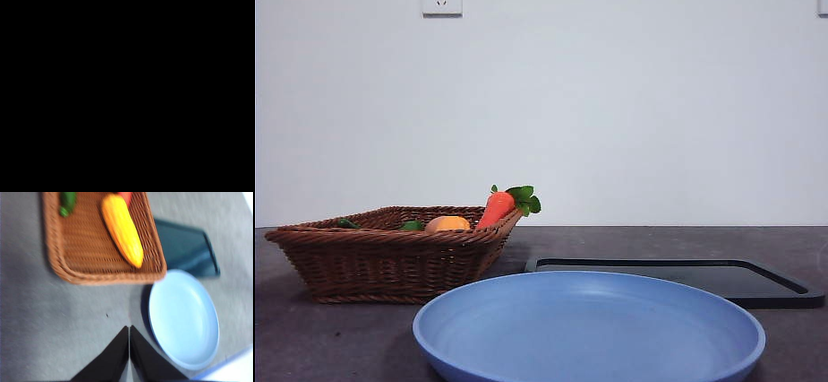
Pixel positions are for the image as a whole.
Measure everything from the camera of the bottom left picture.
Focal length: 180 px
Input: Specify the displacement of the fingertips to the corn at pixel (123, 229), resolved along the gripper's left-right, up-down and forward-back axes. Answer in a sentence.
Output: In the tool frame, the corn at pixel (123, 229) is offset from the fingertips by 1 centimetre to the left, 5 centimetres up and 23 centimetres forward.
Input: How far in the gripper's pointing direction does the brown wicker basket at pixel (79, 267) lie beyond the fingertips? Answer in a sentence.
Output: Projected onto the approach axis, the distance from the fingertips to the brown wicker basket at pixel (79, 267) comes to 18 centimetres.
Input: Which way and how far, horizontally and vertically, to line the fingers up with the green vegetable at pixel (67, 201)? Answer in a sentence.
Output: The end effector points straight at the green vegetable at pixel (67, 201) after shifting 10 centimetres to the left and 10 centimetres up.
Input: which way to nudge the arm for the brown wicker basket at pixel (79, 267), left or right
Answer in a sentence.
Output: Measured against the claw, the brown wicker basket at pixel (79, 267) lies left.
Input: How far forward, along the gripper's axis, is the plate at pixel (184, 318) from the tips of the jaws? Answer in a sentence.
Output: The approach-axis offset between the TCP and the plate at pixel (184, 318) is 24 centimetres.
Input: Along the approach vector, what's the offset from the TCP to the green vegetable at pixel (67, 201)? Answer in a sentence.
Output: Looking down the gripper's axis, the fingertips are behind the green vegetable at pixel (67, 201) by 21 centimetres.
